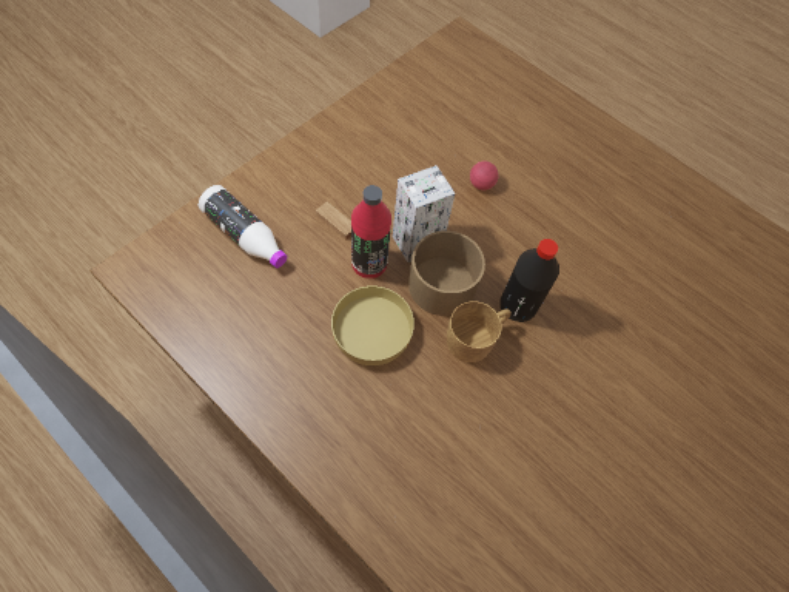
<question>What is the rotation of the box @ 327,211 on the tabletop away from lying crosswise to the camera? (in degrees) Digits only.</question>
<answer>43</answer>
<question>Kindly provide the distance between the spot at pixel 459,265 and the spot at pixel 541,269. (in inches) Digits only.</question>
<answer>8.2</answer>
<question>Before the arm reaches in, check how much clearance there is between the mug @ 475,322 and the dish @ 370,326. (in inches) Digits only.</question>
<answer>2.3</answer>
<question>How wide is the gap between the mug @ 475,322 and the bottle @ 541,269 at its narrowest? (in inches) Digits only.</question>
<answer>0.5</answer>
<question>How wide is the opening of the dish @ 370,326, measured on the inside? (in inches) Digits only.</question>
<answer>5.4</answer>
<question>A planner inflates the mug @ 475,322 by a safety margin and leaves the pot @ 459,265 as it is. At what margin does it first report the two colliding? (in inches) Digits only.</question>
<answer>0.5</answer>
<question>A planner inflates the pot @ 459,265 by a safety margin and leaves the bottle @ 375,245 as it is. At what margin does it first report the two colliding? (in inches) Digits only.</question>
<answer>1.8</answer>
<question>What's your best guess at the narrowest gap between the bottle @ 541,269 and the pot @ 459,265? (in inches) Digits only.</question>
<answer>1.8</answer>
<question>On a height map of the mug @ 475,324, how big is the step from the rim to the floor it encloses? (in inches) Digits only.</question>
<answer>2.5</answer>
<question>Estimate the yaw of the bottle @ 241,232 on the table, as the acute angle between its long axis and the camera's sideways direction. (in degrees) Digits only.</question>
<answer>43</answer>
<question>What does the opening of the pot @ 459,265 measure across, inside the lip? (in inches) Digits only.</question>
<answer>4.6</answer>
